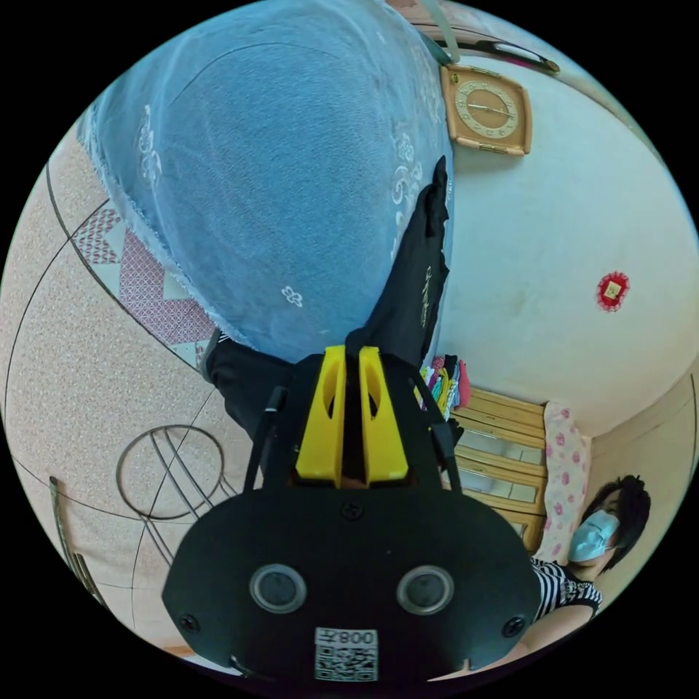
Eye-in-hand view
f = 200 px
How far is point [241, 244] from me, looking through this camera in millimeters? Roughly is fine.

183 mm

Determine the additional camera distance of point [235, 294] over point [232, 188]. (in millimeters) Roughly is fine.

185 mm

Tell me which of point [299, 236] and point [173, 331] sits nearer to the lens.

point [299, 236]

